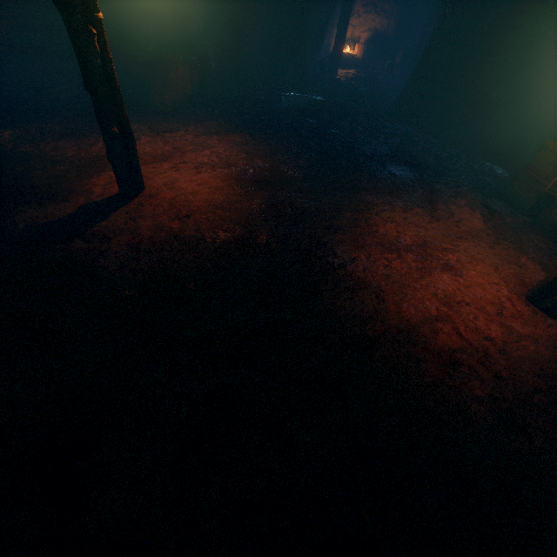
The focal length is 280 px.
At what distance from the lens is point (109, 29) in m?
9.20

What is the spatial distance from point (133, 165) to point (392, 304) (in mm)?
5903

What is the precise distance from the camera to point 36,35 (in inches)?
361

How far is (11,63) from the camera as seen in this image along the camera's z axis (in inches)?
372

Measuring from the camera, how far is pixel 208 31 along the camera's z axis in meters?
10.1

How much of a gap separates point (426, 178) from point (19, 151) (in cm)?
1108

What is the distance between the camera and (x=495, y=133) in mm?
10367

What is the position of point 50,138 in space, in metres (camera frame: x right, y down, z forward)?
(-5.98, -3.66, 7.29)

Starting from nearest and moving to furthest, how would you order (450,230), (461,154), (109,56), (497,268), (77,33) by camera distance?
(77,33) → (109,56) → (497,268) → (450,230) → (461,154)

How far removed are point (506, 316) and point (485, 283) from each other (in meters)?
0.79

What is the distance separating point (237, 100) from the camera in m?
11.0

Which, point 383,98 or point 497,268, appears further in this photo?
point 383,98

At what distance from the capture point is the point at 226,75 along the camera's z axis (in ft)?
36.3

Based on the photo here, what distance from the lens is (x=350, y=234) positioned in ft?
20.2

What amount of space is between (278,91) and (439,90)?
6530 mm

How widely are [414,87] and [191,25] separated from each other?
857 cm

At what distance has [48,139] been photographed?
7.25 meters

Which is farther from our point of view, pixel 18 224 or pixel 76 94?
pixel 76 94

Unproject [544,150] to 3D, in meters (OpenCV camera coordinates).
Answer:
(6.93, -3.35, 7.26)

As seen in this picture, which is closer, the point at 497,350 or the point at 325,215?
the point at 497,350

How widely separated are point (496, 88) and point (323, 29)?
8.44 meters

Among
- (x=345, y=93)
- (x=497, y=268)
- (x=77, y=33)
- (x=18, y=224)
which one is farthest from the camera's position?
(x=345, y=93)

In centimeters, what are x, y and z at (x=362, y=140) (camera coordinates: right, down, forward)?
(301, -494, 997)
